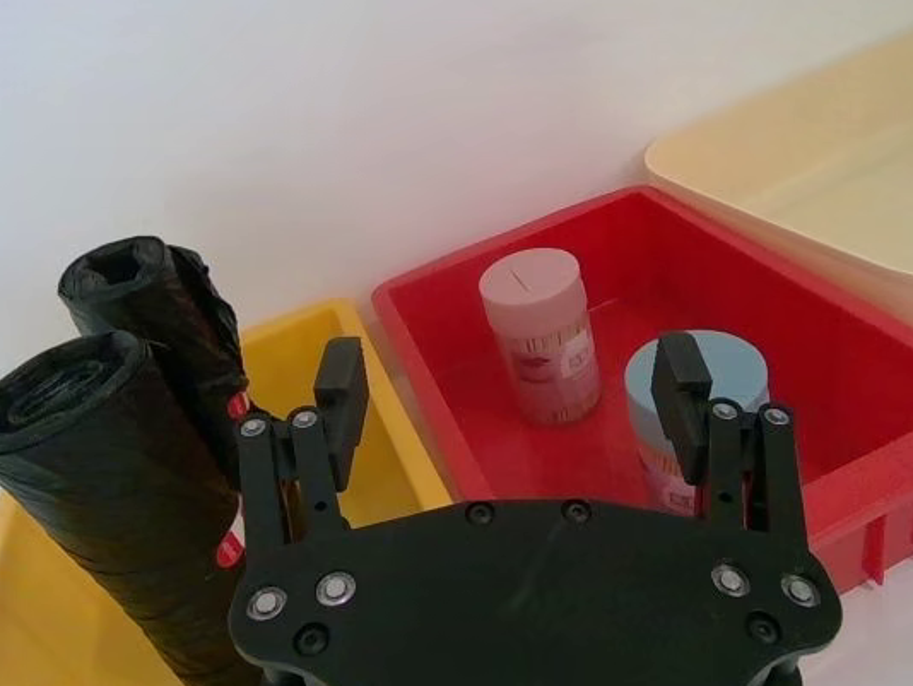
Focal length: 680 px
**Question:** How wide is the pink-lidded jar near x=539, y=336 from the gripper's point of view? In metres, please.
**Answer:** 0.045 metres.

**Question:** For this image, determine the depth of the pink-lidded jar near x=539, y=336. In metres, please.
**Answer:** 0.321 metres.

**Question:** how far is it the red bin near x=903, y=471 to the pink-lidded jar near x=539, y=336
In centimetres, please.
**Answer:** 15.9 centimetres.

